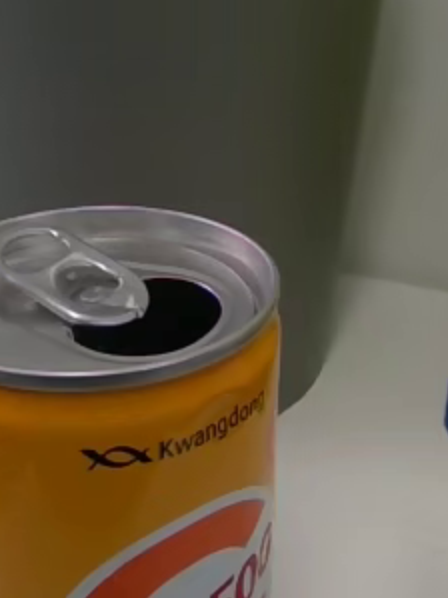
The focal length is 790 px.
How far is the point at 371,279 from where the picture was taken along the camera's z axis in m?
0.42

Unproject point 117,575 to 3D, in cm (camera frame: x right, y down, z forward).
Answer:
(-1.3, 3.3, 10.1)

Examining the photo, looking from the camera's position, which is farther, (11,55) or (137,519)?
(11,55)

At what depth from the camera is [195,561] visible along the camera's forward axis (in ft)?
0.35

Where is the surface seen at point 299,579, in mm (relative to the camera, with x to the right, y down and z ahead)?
(21, 80, 245)

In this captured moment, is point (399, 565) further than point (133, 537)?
Yes

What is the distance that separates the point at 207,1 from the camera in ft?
0.71

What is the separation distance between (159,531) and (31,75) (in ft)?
0.55

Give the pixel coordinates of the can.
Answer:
[97,513]

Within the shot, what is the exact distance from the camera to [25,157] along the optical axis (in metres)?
0.24

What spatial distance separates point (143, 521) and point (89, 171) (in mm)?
163

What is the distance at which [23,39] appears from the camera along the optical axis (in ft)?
0.72

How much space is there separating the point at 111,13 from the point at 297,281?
0.409 feet

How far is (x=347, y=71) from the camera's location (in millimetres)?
266

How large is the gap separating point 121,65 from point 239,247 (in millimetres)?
122

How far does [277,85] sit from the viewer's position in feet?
0.79

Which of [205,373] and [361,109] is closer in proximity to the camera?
[205,373]

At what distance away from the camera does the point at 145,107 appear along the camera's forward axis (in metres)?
0.23
